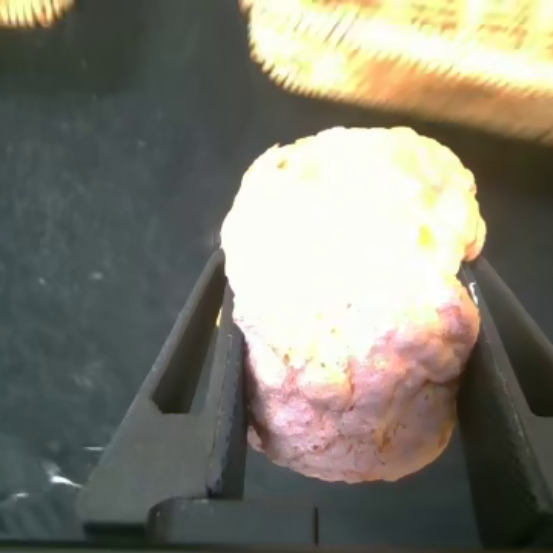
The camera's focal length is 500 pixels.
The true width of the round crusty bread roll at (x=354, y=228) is 43 mm.
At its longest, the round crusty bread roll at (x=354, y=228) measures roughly 69 mm.
